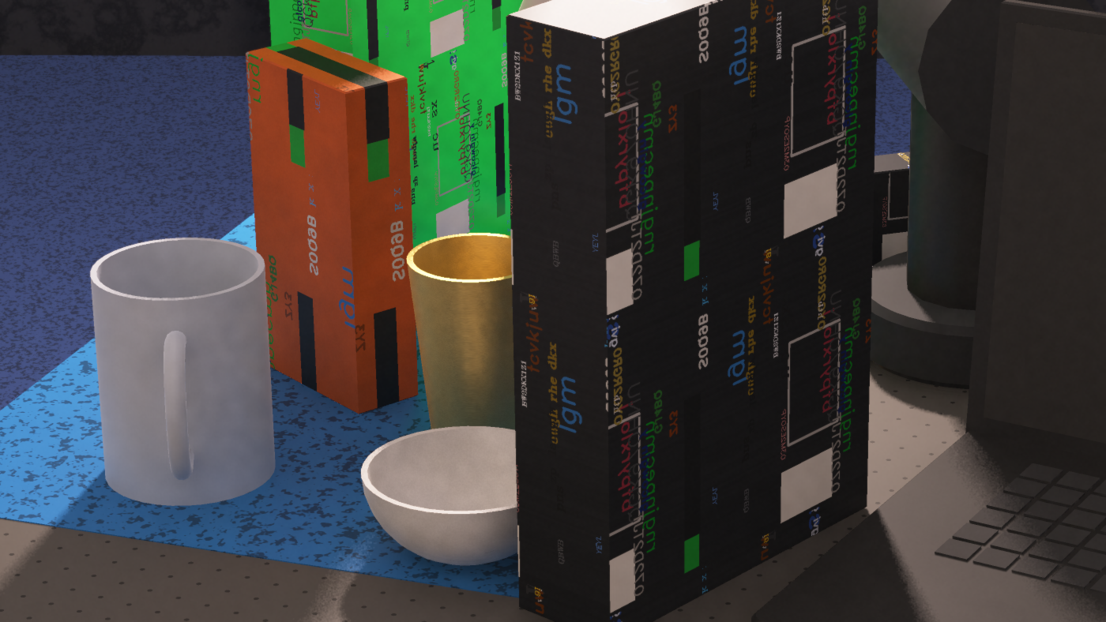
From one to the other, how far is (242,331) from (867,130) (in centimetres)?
31.4

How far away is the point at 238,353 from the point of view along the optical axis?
156.3cm

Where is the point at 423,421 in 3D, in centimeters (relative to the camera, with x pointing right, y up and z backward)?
(-6.6, -5.7, -166.7)

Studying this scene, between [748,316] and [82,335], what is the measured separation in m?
2.307

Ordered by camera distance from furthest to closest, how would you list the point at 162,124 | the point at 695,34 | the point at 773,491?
the point at 162,124 > the point at 773,491 > the point at 695,34

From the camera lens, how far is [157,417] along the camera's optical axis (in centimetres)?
156.3

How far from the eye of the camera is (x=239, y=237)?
191.9 cm

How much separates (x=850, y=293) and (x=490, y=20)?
0.380 metres

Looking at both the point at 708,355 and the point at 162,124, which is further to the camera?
the point at 162,124

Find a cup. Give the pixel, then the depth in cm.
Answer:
[465,328], 158.7 cm

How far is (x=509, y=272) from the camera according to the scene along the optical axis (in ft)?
5.362

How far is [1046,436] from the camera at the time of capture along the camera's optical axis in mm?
1597

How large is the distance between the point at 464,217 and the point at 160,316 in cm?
32.5

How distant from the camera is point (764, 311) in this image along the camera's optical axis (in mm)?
1464

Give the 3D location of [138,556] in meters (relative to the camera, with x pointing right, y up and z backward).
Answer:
(-0.194, -0.115, -1.529)

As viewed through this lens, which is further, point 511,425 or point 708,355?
point 511,425

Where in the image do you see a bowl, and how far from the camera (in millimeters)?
(447,485), 1561 millimeters

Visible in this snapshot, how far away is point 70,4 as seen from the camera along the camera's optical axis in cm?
462.9

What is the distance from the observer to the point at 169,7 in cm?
462.1
